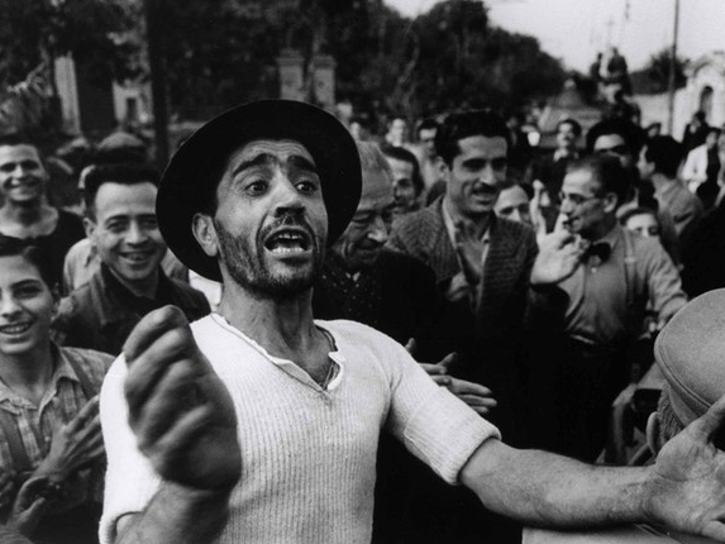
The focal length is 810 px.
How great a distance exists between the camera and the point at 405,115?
77.3 ft

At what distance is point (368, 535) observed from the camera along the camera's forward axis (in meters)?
1.64

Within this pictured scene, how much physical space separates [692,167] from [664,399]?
8.73 metres

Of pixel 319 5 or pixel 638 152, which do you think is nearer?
pixel 638 152

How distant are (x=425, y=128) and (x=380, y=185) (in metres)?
5.08

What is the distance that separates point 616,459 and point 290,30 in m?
16.7

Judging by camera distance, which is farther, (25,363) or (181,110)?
(181,110)

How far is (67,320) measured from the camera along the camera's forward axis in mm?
2888

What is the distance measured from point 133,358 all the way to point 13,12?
12694mm

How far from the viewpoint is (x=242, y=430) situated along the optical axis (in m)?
1.45

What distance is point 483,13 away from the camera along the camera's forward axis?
19.1 m

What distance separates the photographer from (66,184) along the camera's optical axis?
9.59 metres

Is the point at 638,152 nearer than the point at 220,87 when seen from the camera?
Yes

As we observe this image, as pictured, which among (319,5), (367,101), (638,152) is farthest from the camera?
(367,101)

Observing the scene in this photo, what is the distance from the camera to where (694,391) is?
4.07 feet

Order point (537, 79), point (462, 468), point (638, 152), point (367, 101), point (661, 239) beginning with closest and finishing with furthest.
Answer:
point (462, 468), point (661, 239), point (638, 152), point (367, 101), point (537, 79)

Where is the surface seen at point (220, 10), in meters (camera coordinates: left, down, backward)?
(3.03, -5.59, -17.39)

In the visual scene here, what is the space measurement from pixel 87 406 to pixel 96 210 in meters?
0.96

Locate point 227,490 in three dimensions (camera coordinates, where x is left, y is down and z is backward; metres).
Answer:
(0.20, 0.32, -1.19)

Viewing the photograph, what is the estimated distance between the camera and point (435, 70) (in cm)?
2818

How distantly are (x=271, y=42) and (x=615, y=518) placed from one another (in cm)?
1932

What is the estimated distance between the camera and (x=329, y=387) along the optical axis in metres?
1.59

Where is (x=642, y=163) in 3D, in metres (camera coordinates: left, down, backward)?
(-2.76, -1.07, -8.04)
